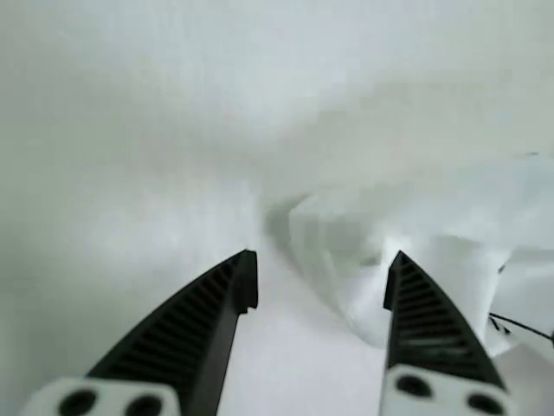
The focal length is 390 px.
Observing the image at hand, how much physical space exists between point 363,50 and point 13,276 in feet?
0.61

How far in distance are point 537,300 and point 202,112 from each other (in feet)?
0.56

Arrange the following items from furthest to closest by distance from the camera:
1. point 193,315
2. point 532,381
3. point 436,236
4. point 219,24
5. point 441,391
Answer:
point 532,381 → point 436,236 → point 219,24 → point 193,315 → point 441,391

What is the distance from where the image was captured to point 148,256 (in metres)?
0.18

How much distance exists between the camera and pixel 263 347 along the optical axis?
19.3 centimetres

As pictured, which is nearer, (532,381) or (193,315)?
(193,315)

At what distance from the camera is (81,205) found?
0.17 metres

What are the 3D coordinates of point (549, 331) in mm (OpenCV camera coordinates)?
(127, 58, 183)

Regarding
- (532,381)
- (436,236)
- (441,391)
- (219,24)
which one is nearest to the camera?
(441,391)

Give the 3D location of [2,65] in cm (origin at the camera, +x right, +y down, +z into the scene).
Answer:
(-11.0, -5.7, 15.6)

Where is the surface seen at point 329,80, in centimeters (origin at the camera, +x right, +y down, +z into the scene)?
(2.1, -5.0, 15.4)

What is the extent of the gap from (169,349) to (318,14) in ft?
0.41

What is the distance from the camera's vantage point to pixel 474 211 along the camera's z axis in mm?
166

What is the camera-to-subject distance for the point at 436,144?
6.32 inches

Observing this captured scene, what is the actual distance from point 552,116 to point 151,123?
16.2 centimetres

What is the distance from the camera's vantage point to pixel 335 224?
0.559 feet

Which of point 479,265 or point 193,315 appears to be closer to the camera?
point 193,315

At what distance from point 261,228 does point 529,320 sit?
131mm

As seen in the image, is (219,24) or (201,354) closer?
(201,354)

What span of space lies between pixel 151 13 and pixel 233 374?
0.548 ft

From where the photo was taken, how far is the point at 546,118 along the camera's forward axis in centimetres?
15.6

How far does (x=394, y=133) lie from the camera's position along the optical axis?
0.16m

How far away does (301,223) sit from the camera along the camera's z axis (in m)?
0.17
